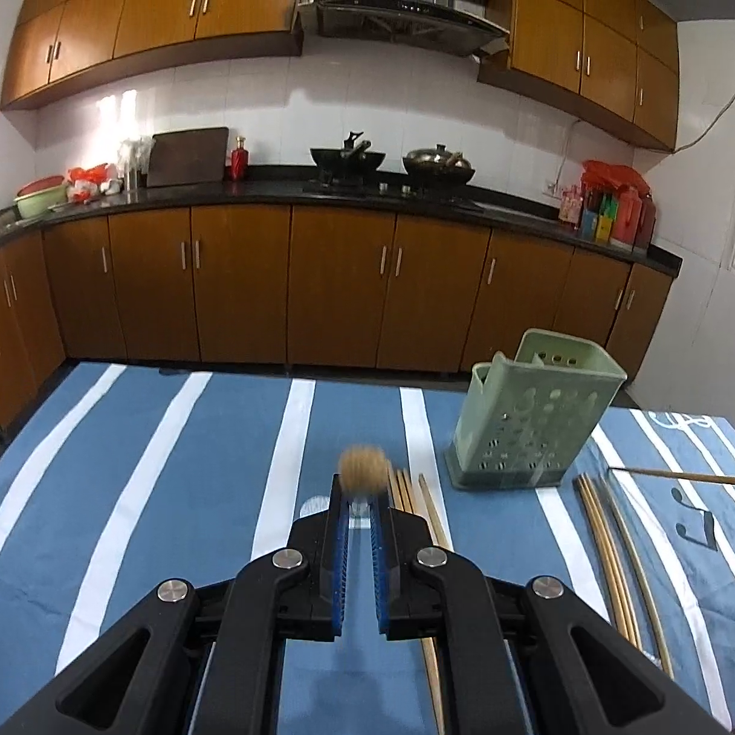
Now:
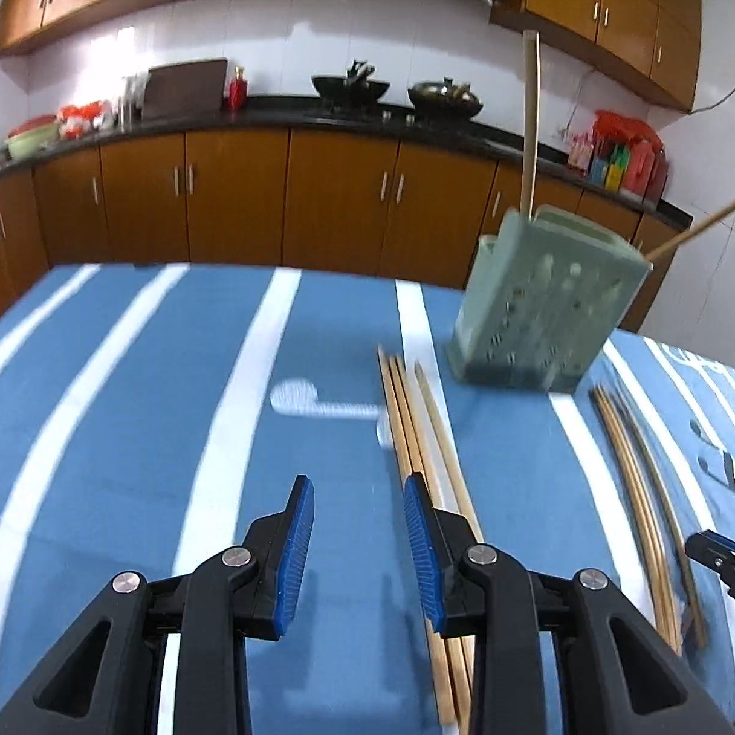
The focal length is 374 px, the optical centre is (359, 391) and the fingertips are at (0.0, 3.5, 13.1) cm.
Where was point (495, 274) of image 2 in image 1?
[486, 406]
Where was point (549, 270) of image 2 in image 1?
[532, 399]
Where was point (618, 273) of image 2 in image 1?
[594, 389]
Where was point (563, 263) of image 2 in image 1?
[544, 392]
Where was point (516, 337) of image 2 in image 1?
[505, 450]
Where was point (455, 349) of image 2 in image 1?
[453, 459]
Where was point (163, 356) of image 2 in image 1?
[201, 471]
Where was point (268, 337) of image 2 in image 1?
[291, 453]
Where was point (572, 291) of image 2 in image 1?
[553, 411]
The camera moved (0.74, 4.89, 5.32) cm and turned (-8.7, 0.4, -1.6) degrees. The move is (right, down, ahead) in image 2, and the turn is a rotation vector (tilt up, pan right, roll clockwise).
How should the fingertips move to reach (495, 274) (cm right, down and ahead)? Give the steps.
In image 1: (486, 406)
Lens distortion: too large to triangulate
Estimated depth ≈ 23.1 cm
Right of the camera ≈ 9.1 cm
Down from the camera ≈ -7.8 cm
Offset = (right, down, depth) − fingertips = (9.1, -7.8, 23.1) − (0.0, 3.5, 13.1) = (9.1, -11.3, 10.0) cm
Is that point where the fingertips would close? no
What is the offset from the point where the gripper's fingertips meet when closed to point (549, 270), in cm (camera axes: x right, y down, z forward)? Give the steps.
In image 1: (532, 399)
Lens distortion: too large to triangulate
Estimated depth ≈ 21.9 cm
Right of the camera ≈ 12.7 cm
Down from the camera ≈ -8.1 cm
Offset = (right, down, depth) − fingertips = (12.7, -8.1, 21.9) − (0.0, 3.5, 13.1) = (12.7, -11.6, 8.8) cm
Is that point where the fingertips would close? no
